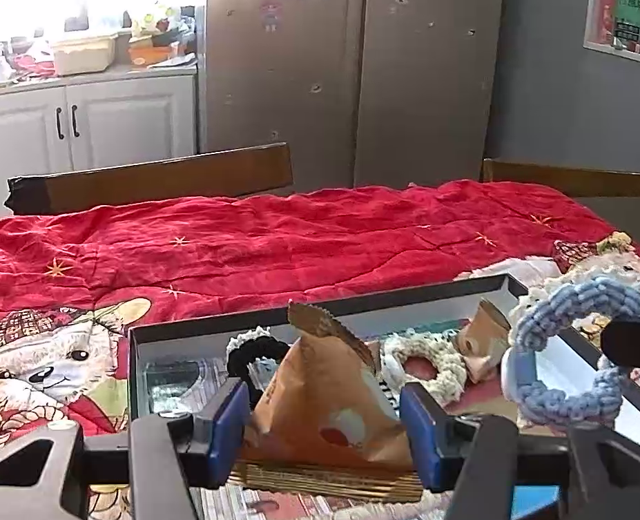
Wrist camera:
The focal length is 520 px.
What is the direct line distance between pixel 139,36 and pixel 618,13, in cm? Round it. About 160 centimetres
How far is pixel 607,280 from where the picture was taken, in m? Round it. About 0.17 metres
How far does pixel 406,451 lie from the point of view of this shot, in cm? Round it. About 13 centimetres
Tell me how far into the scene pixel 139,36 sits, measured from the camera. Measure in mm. About 1706 millimetres
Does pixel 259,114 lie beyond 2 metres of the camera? No
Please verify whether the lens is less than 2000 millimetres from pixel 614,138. Yes
